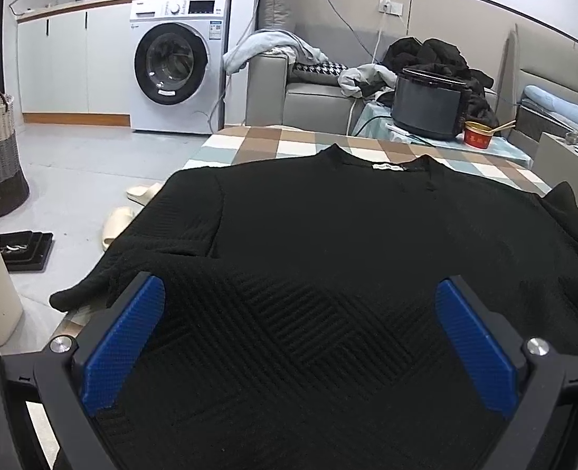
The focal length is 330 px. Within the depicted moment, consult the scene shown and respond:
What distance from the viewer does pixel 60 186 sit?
1.481m

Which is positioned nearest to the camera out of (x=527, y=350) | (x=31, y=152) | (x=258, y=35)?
(x=527, y=350)

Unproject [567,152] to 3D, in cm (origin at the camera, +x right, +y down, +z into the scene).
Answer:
(75.2, -19.0, 62.5)

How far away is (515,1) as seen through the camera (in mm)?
1875

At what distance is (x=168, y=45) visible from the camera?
170.9cm

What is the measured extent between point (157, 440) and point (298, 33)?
8.646ft

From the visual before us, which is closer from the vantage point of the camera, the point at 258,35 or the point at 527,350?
the point at 527,350

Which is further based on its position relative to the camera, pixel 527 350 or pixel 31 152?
pixel 31 152

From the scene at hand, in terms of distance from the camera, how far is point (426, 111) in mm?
963

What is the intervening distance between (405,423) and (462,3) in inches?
121.62

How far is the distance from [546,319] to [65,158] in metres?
2.347

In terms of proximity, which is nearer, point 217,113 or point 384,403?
point 384,403

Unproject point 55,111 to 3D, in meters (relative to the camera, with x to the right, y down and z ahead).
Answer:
(-2.056, -0.980, 2.165)

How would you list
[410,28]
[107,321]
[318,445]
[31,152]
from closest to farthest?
[107,321] < [318,445] < [31,152] < [410,28]

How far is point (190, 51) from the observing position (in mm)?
1688

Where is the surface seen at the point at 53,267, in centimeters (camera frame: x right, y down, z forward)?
(-90.0, 16.0, 101.5)

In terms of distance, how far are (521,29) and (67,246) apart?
3.608 meters

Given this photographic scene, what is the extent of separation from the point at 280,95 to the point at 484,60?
208.0cm

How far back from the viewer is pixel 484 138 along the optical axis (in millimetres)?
1005

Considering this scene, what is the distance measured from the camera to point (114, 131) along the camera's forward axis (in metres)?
2.169

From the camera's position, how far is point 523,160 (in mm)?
998

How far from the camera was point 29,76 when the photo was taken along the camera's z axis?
1971 millimetres

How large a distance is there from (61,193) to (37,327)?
2.992 feet
